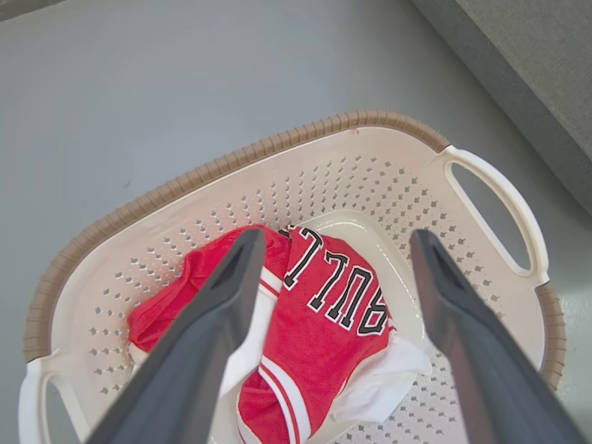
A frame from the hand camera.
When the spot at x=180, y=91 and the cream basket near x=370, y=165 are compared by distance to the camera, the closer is the cream basket near x=370, y=165.
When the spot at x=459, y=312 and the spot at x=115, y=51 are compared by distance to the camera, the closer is the spot at x=459, y=312.
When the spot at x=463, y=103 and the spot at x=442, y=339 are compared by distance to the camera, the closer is the spot at x=442, y=339.
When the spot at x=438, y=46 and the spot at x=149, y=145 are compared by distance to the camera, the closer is the spot at x=149, y=145.
